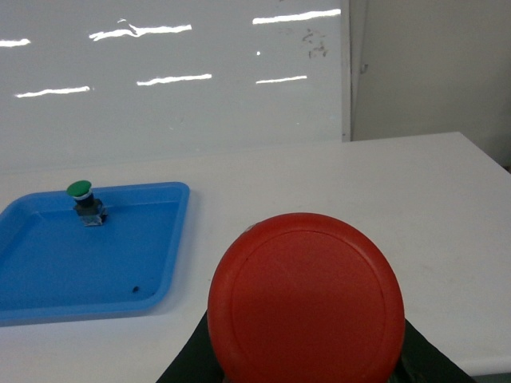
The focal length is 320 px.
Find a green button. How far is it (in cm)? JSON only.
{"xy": [84, 200], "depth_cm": 51.1}
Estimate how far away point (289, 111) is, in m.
0.714
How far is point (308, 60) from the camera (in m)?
0.678
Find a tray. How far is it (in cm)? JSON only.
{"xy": [152, 262], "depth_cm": 47.7}
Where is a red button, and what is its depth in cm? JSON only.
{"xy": [306, 308], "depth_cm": 6.4}
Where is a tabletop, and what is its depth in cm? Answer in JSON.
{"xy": [335, 192], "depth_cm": 59.1}
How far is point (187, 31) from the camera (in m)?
0.641
